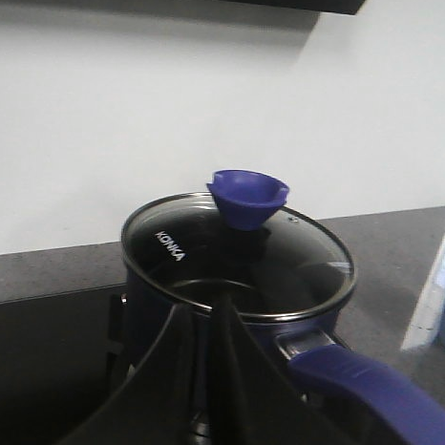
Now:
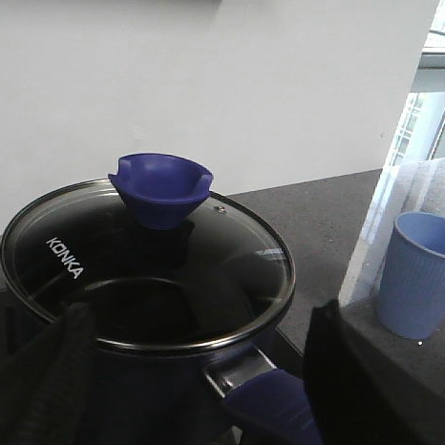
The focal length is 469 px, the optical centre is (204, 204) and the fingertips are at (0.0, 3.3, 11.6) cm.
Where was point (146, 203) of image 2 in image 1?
[235, 206]
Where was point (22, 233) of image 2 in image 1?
[136, 227]
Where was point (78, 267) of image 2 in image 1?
[180, 253]
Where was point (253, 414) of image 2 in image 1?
[313, 369]
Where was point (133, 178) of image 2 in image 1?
[225, 187]
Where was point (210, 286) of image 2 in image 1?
[282, 277]
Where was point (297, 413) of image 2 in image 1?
[350, 367]
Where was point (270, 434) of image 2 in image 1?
[327, 382]
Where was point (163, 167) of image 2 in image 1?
[249, 180]
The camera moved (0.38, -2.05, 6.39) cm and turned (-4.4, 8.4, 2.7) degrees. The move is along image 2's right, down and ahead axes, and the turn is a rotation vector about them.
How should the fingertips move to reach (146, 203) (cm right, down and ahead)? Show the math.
Match in image 1: (235, 206)
Lens distortion: small
Corrected for the turn = (235, 206) rotated by (4.4, -8.4, -2.7) degrees = (165, 170)
Disparity in y = 170 - 203 = -33 px
Pixels from centre = 170 - 204 = -34 px
Depth = (focal length * move down - pixels from centre * move ahead) / disparity = (469 * (-2.05) - (-34) * 6.39) / (-33) = (-961.45 - (-217.26)) / (-33) = -744.19 / (-33) = 22.6 cm
Right of the camera = (x - centre x) * depth / focal length = (146 - 204) * 22.6 / 469 = -2.8 cm
Down from the camera = (y - centre y) * depth / focal length = (203 - 204) * 22.6 / 469 = 0.0 cm
Offset = (right, down, depth) - fingertips = (-2.8, 0.0, 22.6) - (0.0, 3.3, 11.6) = (-2.8, -3.3, 11.0) cm
Would closing now pinch that exact spot? no
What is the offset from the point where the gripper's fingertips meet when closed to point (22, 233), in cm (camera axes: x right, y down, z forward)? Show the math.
Match in image 1: (136, 227)
Lens distortion: small
Corrected for the turn = (136, 227) rotated by (4.4, -8.4, -2.7) degrees = (64, 196)
Disparity in x = 64 - 22 = 42 px
Pixels from centre = 64 - 204 = -140 px
Depth = (focal length * move right - pixels from centre * move ahead) / disparity = (469 * 0.38 - (-140) * 6.39) / 42 = (178.22 - (-894.6)) / 42 = 1072.82 / 42 = 25.5 cm
Right of the camera = (x - centre x) * depth / focal length = (22 - 204) * 25.5 / 469 = -9.9 cm
Down from the camera = (y - centre y) * depth / focal length = (233 - 204) * 25.5 / 469 = 1.6 cm
Offset = (right, down, depth) - fingertips = (-9.9, 1.6, 25.5) - (0.0, 3.3, 11.6) = (-9.9, -1.7, 13.9) cm
Would closing now pinch that exact spot? no
